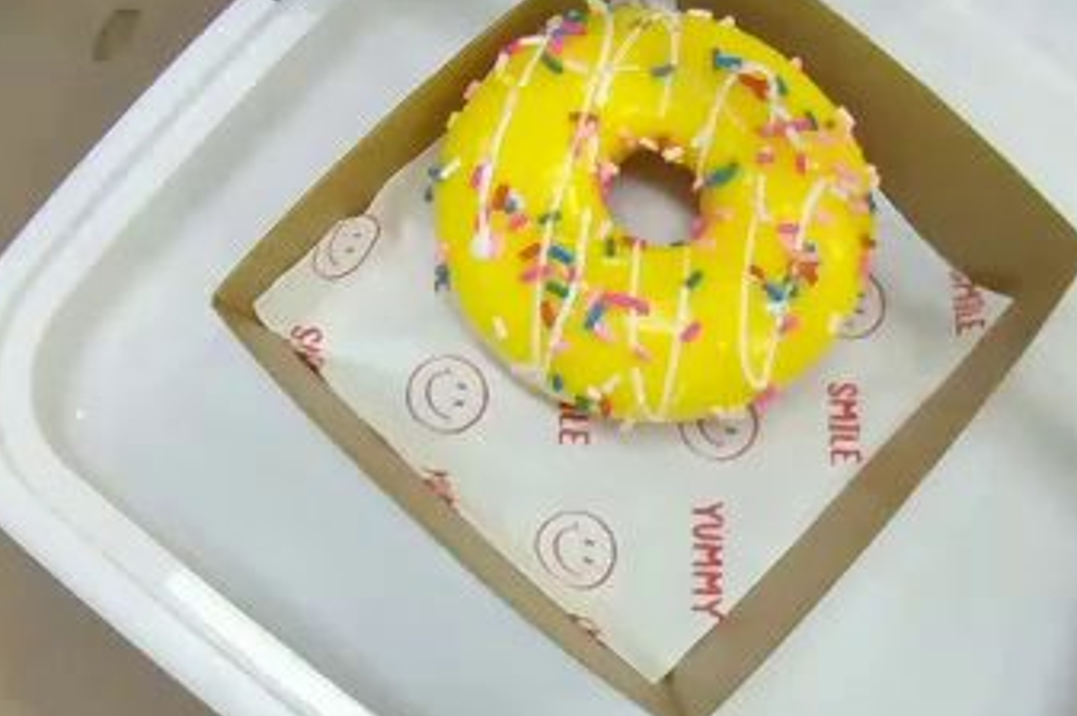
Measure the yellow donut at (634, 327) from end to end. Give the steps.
True span: about 9.0 cm
Edges: (500, 61), (805, 366)
Span in the image = sqrt((805 - 500)^2 + (366 - 61)^2) = 431 px
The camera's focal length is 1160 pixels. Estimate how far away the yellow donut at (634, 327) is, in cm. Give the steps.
Distance = focal length * true span / span in the image = 1160 * 9.0 / 431 = 24.2 cm
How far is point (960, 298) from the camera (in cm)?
26.6
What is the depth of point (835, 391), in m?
0.261
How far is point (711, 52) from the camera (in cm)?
23.1
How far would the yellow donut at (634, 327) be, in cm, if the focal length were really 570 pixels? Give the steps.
Distance = focal length * true span / span in the image = 570 * 9.0 / 431 = 11.9 cm
